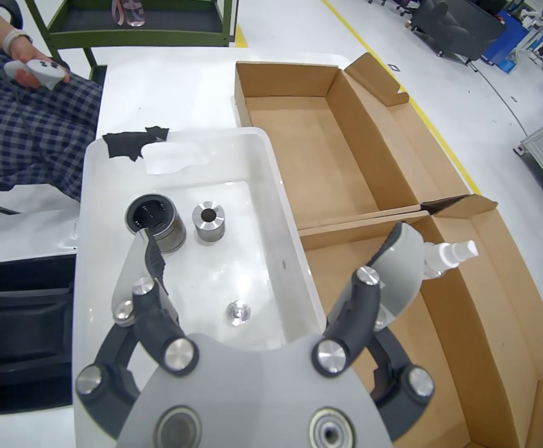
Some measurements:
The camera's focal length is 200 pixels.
Question: Please tell me the depth of the bin seen at x=87, y=199 as seen from the camera. Give it in mm.
Answer: 187

Question: Is the bottle seen at x=446, y=254 farther from the camera than point x=149, y=296?
Answer: Yes

Question: Is point x=222, y=66 farther from the camera than point x=427, y=64?
Answer: No

Question: Could you estimate how far point x=323, y=171 is from the camera in mm?
Answer: 359

Question: Estimate the distance between the camera and point x=433, y=71. Give it in mm.
Answer: 2124

Question: Who's closer to the camera, point x=280, y=275 or point x=361, y=192?
Answer: point x=280, y=275

